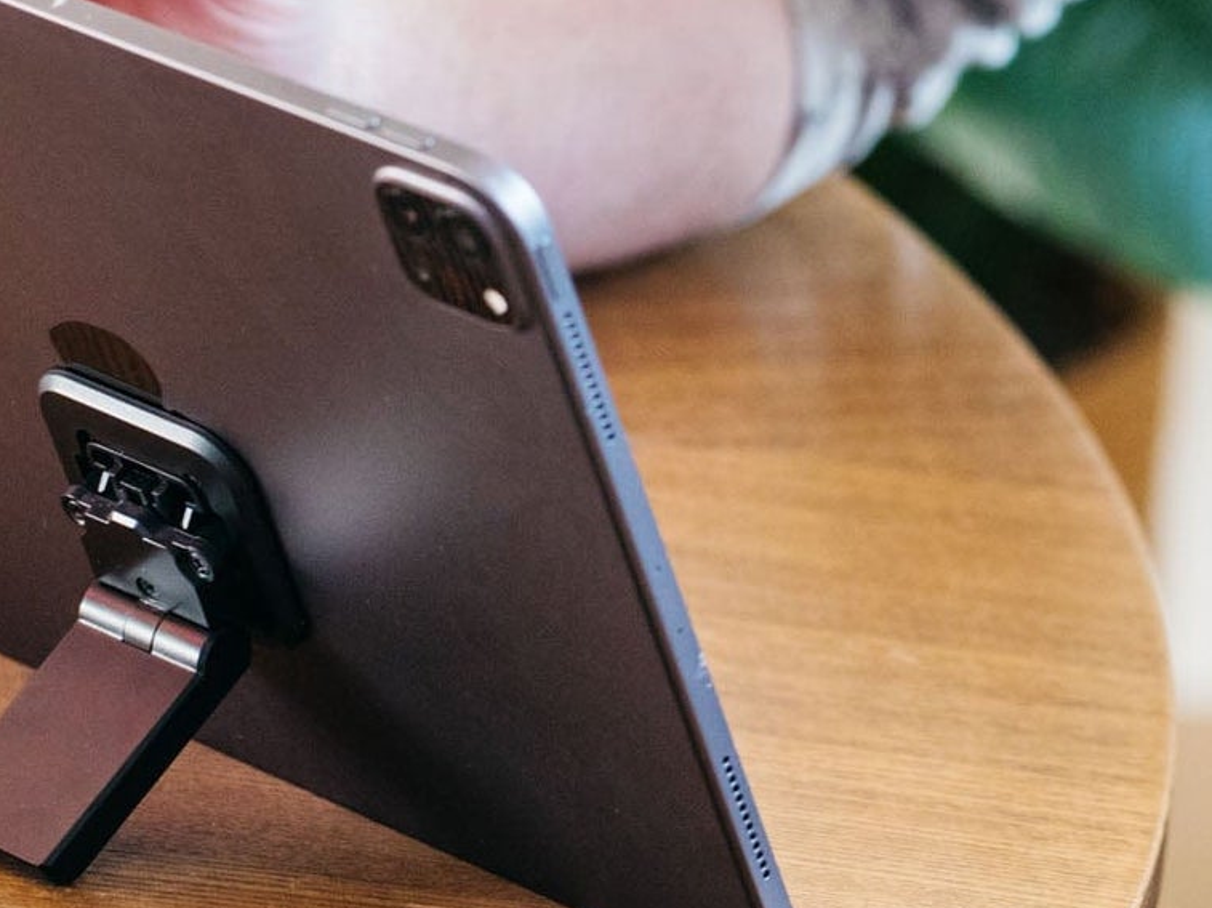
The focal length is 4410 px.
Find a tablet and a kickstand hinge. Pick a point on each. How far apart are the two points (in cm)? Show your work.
Tablet: at (154, 316), depth ≈ 72.3 cm
Kickstand hinge: at (127, 631), depth ≈ 76.3 cm
Difference across the image ≈ 5.8 cm
Depth difference = 76.3 - 72.3 = 4.0 cm
Total distance = √(difference across the image² + depth difference²) = √(5.8² + 4.0²) = 7.0 cm
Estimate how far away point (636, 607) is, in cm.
69.2
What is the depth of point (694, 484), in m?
0.860
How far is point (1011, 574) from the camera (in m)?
0.840
